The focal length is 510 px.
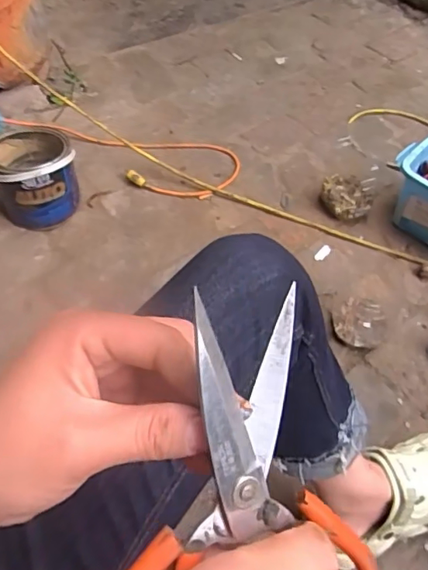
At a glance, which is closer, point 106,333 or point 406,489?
point 106,333

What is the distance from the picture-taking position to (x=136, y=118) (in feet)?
4.059

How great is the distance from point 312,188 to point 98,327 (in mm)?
916

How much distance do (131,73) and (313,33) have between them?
54.1cm

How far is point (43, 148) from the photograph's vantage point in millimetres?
1051

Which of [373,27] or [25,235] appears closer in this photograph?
[25,235]

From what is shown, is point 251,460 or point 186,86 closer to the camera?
point 251,460

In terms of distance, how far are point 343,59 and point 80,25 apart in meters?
0.811

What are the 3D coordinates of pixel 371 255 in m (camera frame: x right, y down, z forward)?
(0.303, -0.064, 0.983)

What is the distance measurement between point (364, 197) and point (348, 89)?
1.399 feet

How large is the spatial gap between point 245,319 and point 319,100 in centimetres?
100.2

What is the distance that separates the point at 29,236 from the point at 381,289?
69.6 centimetres

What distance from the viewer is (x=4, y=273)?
1.001 meters

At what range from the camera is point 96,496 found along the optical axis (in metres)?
0.407

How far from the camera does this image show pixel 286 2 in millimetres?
1492

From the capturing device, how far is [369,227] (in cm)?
101.2

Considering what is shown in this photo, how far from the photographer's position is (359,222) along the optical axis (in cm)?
102.0

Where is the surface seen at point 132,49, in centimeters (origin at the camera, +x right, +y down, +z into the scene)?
(-24.0, -69.7, 140.8)

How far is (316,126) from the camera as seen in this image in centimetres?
117.9

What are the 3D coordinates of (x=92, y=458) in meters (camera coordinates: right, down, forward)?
(-0.047, 0.065, 0.210)

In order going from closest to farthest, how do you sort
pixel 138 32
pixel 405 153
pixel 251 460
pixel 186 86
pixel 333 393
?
1. pixel 251 460
2. pixel 333 393
3. pixel 405 153
4. pixel 186 86
5. pixel 138 32

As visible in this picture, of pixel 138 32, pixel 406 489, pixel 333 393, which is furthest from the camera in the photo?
pixel 138 32

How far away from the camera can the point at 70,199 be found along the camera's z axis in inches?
40.20
